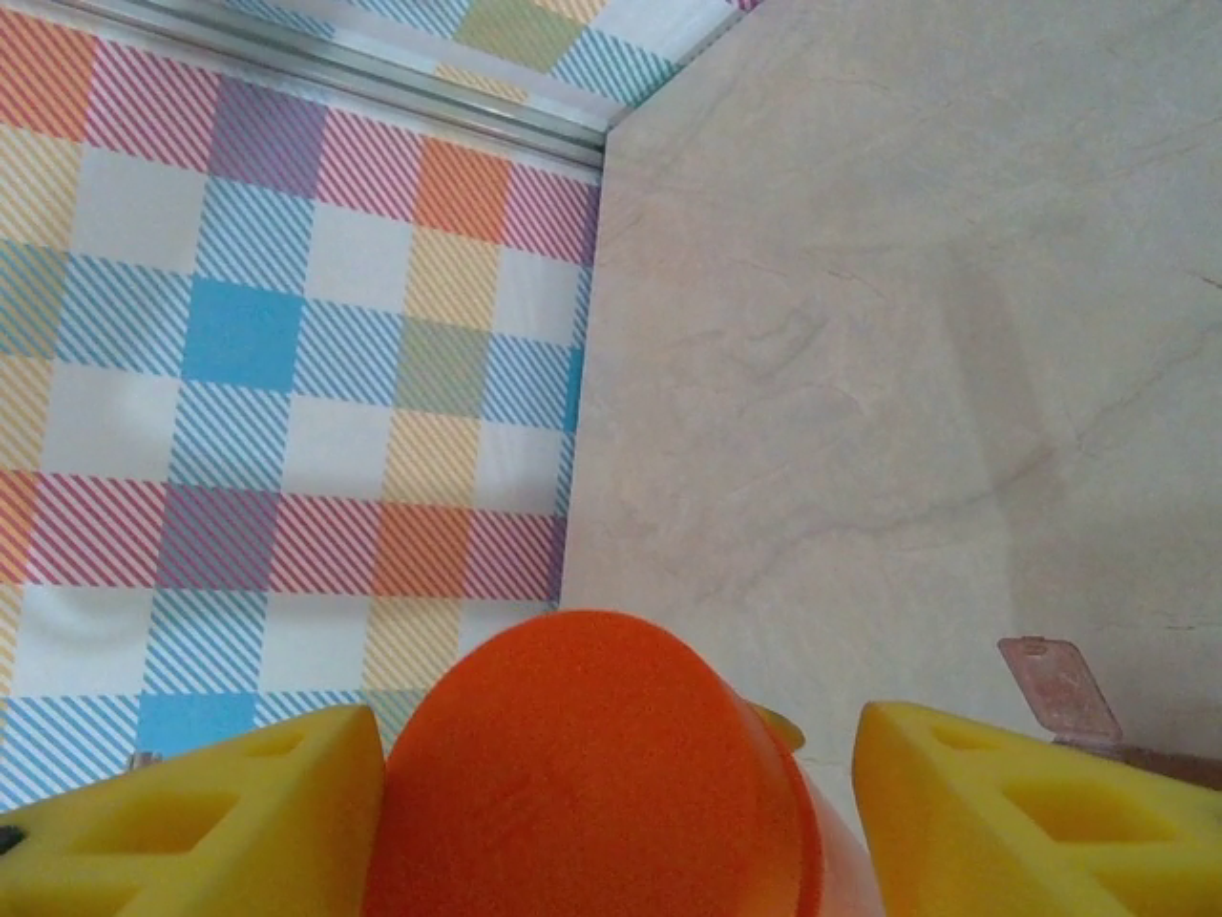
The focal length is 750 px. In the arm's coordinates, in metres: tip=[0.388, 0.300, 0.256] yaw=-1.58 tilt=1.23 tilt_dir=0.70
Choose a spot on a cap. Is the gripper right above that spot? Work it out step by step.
Cap: pixel (585, 763)
Where the gripper would land: (614, 744)
Offset right in the image ~ 0.008 m (measured parallel to the ground, though from here the point appears left of the landing spot)
Offset up in the image ~ -0.001 m
Image right, in the arm's axes = (cos(yaw), sin(yaw)) = (cos(-1.58), sin(-1.58)) = (-0.009, -1.000)
Image up, in the arm's axes = (-sin(yaw), cos(yaw)) = (1.000, -0.009)
Move = offset right * image right + offset up * image up = 0.008 * (-0.009, -1.000) + (-0.001) * (1.000, -0.009) = (-0.001, -0.008) m
Target = tip + move = (0.388, 0.300) + (-0.001, -0.008) = (0.387, 0.292) m
Length of the move = sqrt((-0.001)**2 + (-0.008)**2) = 0.008 m
Lined up (within 0.02 m)? 0.008 < 0.02, so yes
